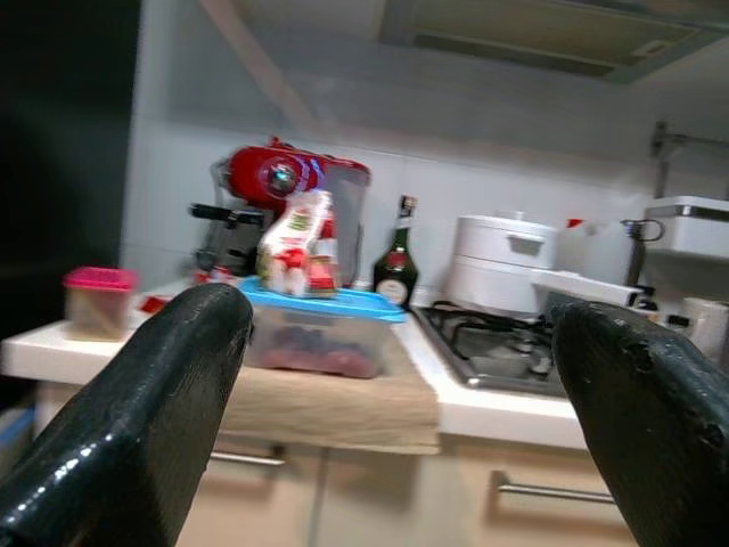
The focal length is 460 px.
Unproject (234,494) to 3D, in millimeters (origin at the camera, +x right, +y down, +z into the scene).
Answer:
(-135, 239, 480)

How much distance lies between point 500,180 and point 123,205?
0.774 m

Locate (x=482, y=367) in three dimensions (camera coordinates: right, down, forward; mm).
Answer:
(147, 125, 565)

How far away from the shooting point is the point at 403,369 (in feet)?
1.775

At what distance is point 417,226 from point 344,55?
0.386 m

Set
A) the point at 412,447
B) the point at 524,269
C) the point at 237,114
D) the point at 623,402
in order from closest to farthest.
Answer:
the point at 623,402 < the point at 412,447 < the point at 524,269 < the point at 237,114

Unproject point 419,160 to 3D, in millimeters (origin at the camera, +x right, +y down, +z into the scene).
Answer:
(122, -226, 984)

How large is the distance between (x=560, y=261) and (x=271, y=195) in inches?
21.80

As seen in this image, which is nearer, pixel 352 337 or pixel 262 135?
pixel 352 337

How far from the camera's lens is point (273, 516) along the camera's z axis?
0.486 meters

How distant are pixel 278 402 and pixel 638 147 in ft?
3.167

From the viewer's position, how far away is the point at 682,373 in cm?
6.5

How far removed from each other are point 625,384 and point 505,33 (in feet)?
3.077

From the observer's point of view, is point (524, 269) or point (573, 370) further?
point (524, 269)

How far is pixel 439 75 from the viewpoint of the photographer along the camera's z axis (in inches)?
38.00

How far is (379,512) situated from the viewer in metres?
0.490

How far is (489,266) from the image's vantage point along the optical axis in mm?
809

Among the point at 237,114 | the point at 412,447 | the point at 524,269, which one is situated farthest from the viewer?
the point at 237,114

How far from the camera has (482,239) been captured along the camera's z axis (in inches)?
32.12

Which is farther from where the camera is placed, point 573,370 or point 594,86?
point 594,86

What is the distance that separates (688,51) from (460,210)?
1.636 ft

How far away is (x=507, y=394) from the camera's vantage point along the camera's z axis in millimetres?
516

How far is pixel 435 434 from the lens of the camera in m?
0.452
